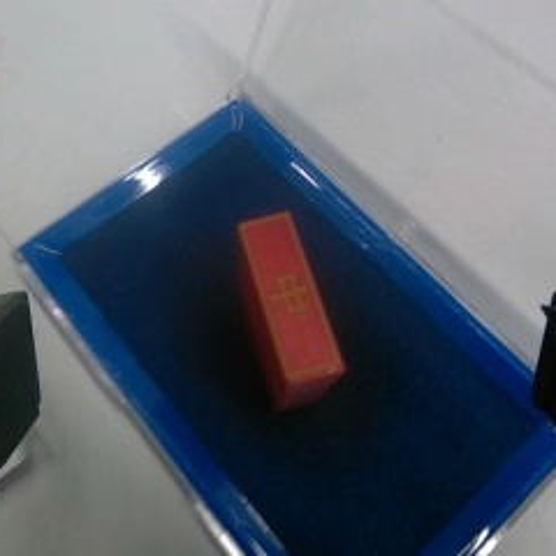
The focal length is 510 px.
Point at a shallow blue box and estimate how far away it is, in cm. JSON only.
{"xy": [392, 469], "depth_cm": 12.0}
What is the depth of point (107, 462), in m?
0.14
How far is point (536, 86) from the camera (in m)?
0.18
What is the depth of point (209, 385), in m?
0.13
